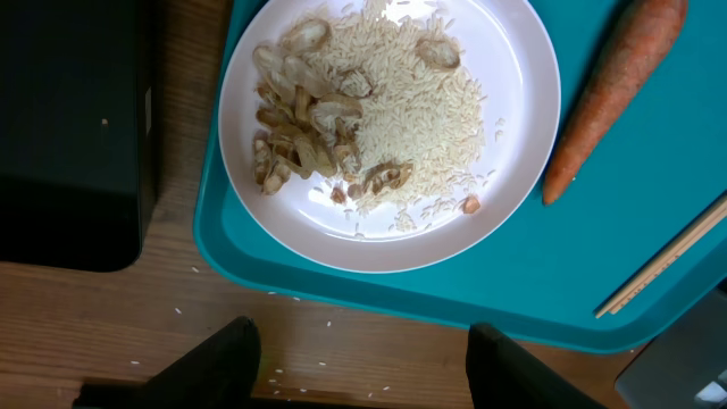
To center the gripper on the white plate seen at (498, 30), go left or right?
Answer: right
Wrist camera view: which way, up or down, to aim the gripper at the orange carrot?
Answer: up
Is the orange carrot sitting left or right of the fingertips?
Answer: right
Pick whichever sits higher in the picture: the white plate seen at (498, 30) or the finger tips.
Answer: the white plate seen at (498, 30)
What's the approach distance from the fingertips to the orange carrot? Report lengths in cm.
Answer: ~12.9 centimetres
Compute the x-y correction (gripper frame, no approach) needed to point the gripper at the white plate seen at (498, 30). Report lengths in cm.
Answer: 6.9 centimetres right, 7.0 centimetres up
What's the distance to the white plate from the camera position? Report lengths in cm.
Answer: ~19.0 centimetres
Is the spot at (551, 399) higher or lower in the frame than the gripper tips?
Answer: lower
